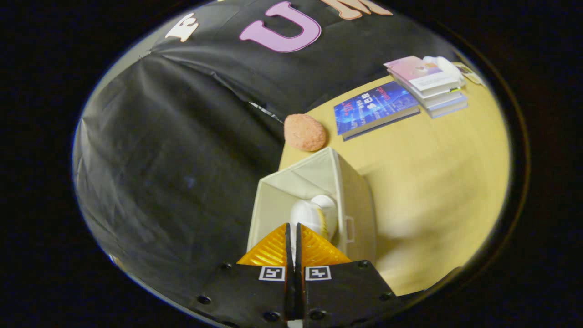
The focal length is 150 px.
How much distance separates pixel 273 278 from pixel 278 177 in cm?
26.2

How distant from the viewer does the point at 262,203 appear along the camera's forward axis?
1.052 ft

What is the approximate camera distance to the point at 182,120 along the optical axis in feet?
1.64

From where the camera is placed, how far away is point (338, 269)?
6.4 centimetres

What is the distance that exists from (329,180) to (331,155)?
106 millimetres

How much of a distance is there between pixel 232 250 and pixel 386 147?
27.77 inches

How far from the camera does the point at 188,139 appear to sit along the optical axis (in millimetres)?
514

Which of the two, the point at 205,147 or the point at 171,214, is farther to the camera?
the point at 205,147

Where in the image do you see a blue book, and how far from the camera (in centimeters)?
(375, 107), 37.1 centimeters

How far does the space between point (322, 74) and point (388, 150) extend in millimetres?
590

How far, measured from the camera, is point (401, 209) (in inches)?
9.57

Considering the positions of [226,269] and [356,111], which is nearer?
[226,269]

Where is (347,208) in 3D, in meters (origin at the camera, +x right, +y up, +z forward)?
(0.066, -0.056, 0.175)

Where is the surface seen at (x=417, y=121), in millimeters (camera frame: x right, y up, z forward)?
(334, 153, 285)

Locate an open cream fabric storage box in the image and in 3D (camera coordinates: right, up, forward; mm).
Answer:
(353, 200), at (84, -51, 201)

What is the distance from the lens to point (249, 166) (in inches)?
27.54

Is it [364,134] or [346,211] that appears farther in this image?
[364,134]

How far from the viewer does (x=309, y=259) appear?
87 millimetres

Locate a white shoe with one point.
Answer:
[304,215]

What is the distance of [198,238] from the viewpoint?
0.44m
